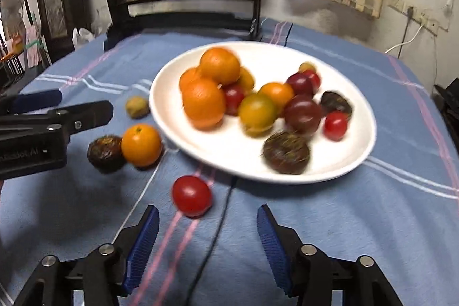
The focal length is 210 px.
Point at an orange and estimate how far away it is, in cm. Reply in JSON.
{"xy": [140, 143], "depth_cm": 16.6}
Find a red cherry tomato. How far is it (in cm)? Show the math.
Location: (191, 194)
Opposite edges: (176, 180), (207, 211)
Size in the image = sqrt((207 - 176)**2 + (211 - 180)**2) = 44 px
Actual size ~ 3.1 cm
Distance = focal length * actual size / size in the image = 210 * 3.1 / 44 = 14.8 cm
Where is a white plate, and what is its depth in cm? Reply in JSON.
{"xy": [227, 149], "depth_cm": 18.9}
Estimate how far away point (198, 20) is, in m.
0.375
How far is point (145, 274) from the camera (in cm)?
12.6
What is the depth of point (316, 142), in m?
0.194
